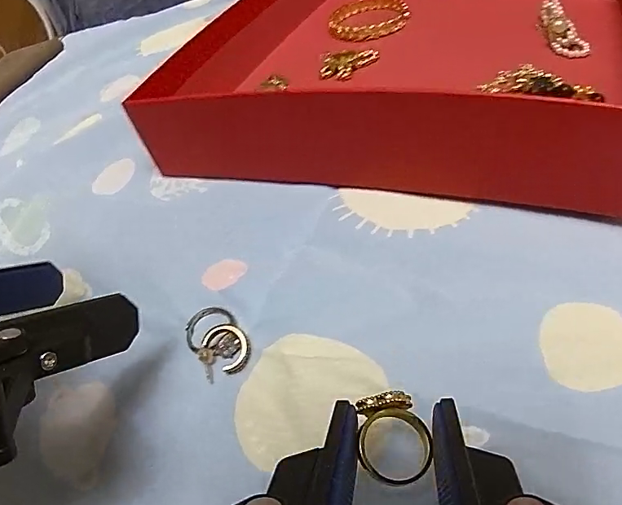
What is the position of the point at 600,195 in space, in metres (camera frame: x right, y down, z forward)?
(0.103, -0.022, 0.159)

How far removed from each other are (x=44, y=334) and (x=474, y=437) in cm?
12.6

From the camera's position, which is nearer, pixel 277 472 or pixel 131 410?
pixel 277 472

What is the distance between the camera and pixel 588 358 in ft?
0.448

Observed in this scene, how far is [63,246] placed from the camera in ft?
0.816

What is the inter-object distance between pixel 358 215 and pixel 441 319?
0.061m

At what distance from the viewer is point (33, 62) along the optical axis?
515 millimetres

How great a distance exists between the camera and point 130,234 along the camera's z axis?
0.780 feet

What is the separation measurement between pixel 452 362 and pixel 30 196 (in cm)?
28.5

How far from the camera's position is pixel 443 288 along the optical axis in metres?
0.169

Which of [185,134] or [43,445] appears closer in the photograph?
[43,445]

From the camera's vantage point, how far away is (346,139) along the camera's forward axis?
0.634ft

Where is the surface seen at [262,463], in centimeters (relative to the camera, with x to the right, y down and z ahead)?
(-1.7, 6.4, 14.4)

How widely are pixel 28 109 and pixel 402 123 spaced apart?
410mm

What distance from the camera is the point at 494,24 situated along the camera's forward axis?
0.288 metres

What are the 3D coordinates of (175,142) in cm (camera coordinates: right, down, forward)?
(-6.7, -5.4, 23.6)

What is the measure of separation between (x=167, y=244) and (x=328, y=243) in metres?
0.077

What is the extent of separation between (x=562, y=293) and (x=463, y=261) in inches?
1.48

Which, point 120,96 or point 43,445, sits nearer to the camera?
point 43,445

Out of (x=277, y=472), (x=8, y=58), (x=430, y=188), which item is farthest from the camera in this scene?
(x=8, y=58)

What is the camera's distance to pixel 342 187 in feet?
0.714

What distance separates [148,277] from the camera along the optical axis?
0.701ft

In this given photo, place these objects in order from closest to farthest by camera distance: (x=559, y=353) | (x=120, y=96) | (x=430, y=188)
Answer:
(x=559, y=353) → (x=430, y=188) → (x=120, y=96)
